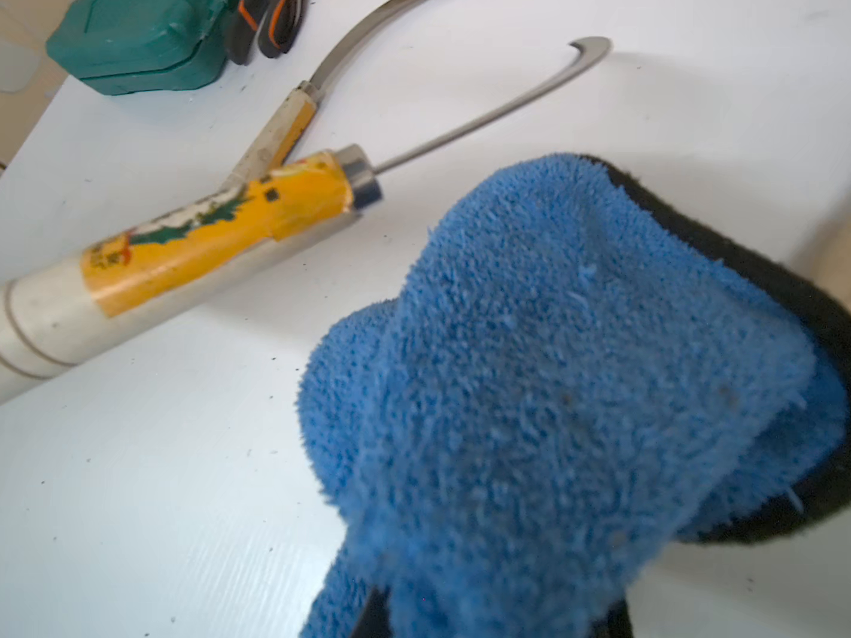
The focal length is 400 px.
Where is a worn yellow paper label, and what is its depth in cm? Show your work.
Location: (167, 252)
Edge pixels: (201, 200), (229, 260)
Size in the image = √((229 − 201)² + (260 − 200)²) = 66 px
Actual size ≈ 2.0 cm
Depth = focal length × actual size ÷ size in the image = 400 × 2.0 ÷ 66 = 12.1 cm
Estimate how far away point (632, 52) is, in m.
0.248
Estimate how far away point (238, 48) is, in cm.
36.7
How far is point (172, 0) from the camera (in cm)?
34.3
